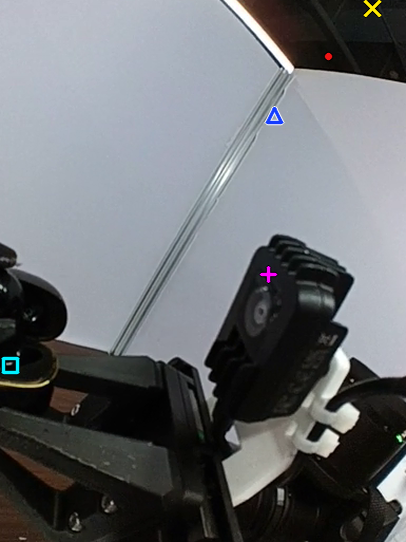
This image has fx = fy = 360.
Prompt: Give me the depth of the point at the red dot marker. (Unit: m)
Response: 2.515

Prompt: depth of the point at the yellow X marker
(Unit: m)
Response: 1.772

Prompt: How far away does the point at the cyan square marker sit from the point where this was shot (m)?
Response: 0.094

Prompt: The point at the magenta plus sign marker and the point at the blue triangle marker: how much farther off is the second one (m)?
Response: 0.807

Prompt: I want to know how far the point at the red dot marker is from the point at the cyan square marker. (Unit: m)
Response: 3.245

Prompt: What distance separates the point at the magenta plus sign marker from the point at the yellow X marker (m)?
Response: 2.688

